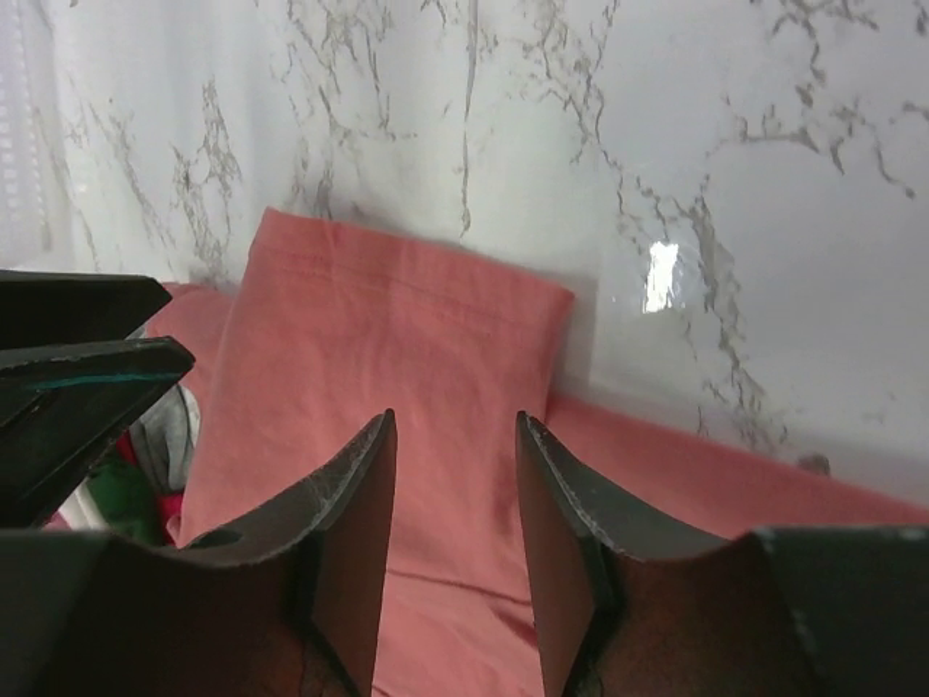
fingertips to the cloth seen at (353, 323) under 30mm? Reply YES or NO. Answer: NO
